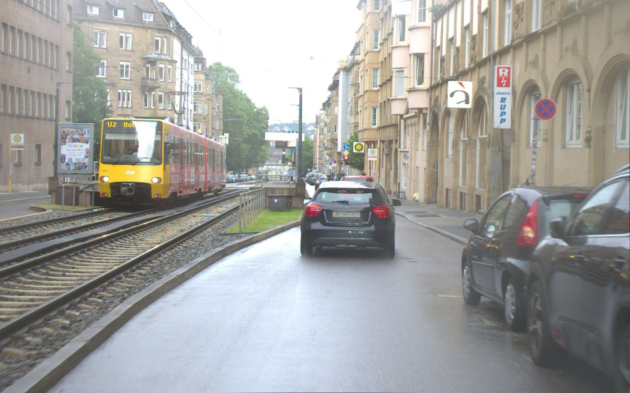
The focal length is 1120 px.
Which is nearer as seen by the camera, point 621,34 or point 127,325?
point 127,325

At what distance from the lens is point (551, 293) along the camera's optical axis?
9167 mm

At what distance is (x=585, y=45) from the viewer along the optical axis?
87.7ft

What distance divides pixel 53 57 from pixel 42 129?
533 centimetres

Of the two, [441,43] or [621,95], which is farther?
[441,43]

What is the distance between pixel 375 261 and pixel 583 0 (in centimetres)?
1150

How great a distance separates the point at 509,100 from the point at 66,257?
59.5 ft

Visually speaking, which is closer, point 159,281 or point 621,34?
point 159,281

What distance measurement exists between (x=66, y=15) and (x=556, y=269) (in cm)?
7149

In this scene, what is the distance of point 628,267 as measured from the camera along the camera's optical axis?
6917 mm

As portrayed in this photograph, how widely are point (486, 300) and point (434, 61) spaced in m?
44.9

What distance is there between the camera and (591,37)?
26.3 m

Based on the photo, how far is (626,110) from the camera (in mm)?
23885

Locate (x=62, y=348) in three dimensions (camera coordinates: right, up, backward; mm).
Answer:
(-2168, -1341, -9722)

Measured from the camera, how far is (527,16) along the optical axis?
34023 millimetres

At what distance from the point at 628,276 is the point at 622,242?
0.53m

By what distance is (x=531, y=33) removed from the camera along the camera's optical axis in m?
33.1

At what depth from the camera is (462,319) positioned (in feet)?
40.3

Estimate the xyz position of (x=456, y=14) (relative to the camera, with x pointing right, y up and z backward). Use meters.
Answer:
(6.51, 8.02, -50.81)

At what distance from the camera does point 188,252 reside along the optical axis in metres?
21.4

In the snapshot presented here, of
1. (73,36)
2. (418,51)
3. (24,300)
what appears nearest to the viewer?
(24,300)

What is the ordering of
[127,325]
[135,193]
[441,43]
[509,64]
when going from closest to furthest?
[127,325], [509,64], [135,193], [441,43]

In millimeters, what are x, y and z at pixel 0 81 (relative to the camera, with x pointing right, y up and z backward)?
(-16622, 5895, -59859)
